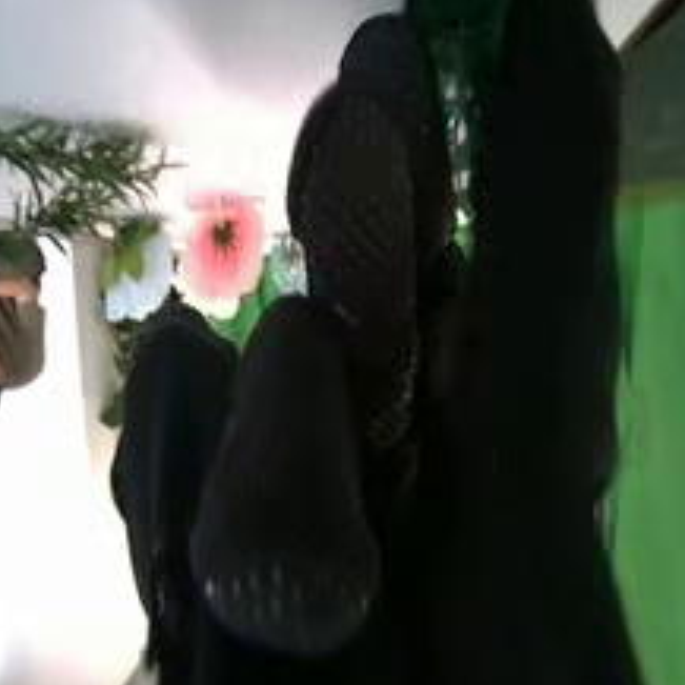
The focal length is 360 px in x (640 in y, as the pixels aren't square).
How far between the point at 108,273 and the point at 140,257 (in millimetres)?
20

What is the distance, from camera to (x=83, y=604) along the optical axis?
100.95 inches

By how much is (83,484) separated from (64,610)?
1.774 ft

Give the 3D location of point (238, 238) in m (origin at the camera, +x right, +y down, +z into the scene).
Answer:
(-0.066, -0.037, 0.225)

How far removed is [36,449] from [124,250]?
310.2 centimetres

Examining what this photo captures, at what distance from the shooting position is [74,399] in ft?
8.25

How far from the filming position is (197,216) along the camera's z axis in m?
0.23

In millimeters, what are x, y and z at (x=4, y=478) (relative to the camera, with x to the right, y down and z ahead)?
(-2398, 542, 2523)

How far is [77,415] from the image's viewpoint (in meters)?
2.52

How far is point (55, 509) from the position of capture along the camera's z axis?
99.98 inches

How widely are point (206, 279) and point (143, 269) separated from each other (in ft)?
0.14

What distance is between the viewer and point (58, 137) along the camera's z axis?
0.12m

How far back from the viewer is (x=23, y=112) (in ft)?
0.35

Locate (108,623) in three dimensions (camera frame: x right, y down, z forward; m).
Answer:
(-1.704, 1.153, 2.581)

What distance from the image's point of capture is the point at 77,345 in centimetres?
250.4

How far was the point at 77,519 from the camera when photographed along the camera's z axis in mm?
2548
